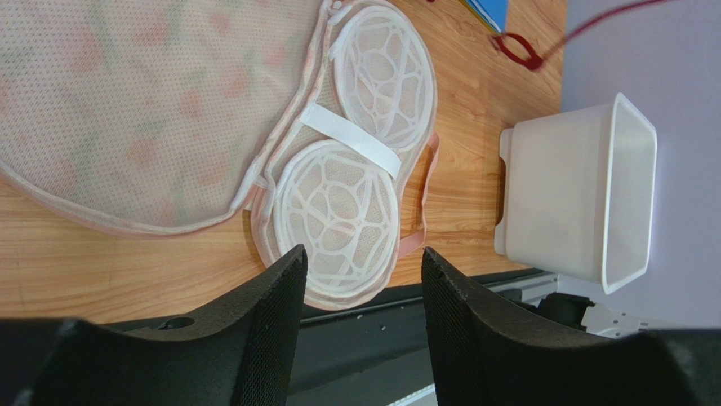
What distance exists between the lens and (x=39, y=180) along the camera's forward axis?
21.5cm

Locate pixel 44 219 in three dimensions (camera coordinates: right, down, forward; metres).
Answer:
(-0.197, 0.008, 0.222)

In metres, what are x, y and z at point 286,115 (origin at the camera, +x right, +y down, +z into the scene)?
(-0.069, -0.080, 0.320)

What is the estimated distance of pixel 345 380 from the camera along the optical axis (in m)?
0.39

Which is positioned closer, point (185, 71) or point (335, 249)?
point (185, 71)

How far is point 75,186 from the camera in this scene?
0.23m

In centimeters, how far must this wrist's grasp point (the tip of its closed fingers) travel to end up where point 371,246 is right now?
24.4

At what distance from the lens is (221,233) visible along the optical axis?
0.30 metres

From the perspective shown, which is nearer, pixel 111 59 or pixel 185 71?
pixel 111 59

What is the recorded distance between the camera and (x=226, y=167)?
29.4cm

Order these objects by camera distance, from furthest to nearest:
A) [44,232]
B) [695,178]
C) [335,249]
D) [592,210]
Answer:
[695,178] → [592,210] → [335,249] → [44,232]

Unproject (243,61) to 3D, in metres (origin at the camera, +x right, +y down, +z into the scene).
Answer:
(-0.101, -0.119, 0.299)

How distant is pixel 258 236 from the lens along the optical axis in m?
0.31

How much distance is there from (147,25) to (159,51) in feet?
0.06

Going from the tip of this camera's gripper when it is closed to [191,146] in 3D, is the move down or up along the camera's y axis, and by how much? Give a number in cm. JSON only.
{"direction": "up", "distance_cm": 6.5}

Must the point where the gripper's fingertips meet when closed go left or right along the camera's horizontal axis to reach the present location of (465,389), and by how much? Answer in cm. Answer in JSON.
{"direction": "right", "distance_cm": 2.4}

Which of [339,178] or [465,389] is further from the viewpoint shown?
[339,178]

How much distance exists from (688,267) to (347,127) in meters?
0.72

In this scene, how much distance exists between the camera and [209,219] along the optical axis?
28.8 centimetres

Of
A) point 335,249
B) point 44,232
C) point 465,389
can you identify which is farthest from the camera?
point 335,249

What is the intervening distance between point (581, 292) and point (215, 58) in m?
0.83

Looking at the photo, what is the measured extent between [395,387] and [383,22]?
42.0 cm

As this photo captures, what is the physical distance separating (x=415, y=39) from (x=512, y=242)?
1.154 feet

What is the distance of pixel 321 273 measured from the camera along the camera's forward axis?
349 mm

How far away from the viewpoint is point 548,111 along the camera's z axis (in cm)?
75.3

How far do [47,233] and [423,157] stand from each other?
37.7 centimetres

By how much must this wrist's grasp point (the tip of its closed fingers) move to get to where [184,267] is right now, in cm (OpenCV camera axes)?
(-13.8, 2.8, 12.9)
